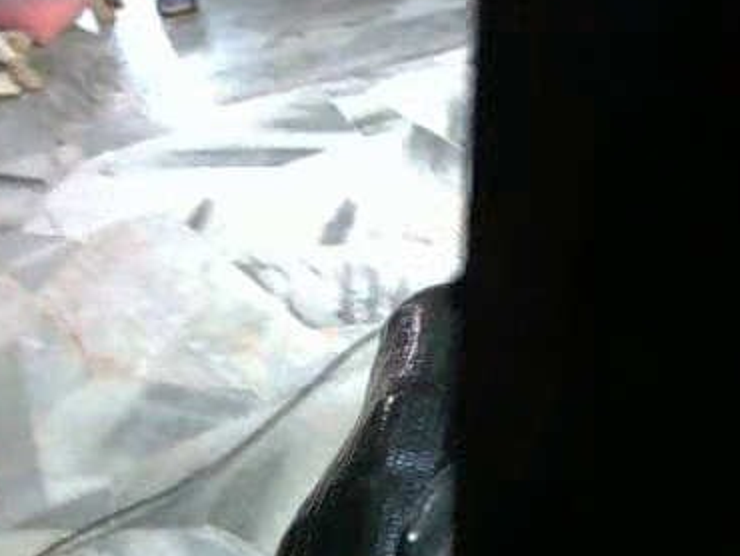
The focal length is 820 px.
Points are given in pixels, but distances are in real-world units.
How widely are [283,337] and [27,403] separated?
38.0 cm

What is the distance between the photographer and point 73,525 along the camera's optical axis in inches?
42.20

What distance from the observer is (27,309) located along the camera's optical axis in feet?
4.73

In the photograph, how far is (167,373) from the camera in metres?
1.28

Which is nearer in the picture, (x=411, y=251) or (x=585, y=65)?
(x=585, y=65)

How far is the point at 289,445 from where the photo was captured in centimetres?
113.6

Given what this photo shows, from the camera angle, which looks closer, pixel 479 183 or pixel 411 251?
pixel 479 183

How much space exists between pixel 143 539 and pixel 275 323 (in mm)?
415

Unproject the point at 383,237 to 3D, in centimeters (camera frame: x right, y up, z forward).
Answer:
(2.7, 7.5, 150.4)

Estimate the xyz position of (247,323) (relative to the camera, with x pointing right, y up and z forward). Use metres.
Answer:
(-0.195, -0.073, 1.352)

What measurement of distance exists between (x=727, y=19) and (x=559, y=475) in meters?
0.03

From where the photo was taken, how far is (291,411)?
1.18 m

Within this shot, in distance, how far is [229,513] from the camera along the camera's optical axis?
3.463 feet

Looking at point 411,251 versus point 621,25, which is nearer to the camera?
point 621,25

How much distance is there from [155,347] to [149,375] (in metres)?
0.06

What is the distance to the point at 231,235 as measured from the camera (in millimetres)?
1560

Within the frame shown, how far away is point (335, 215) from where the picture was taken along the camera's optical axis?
5.187ft

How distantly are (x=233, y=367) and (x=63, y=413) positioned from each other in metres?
0.24

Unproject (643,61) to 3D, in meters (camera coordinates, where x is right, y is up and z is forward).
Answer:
(0.017, 0.014, 0.051)

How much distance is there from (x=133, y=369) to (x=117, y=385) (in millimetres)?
35

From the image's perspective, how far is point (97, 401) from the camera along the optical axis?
124.9 centimetres
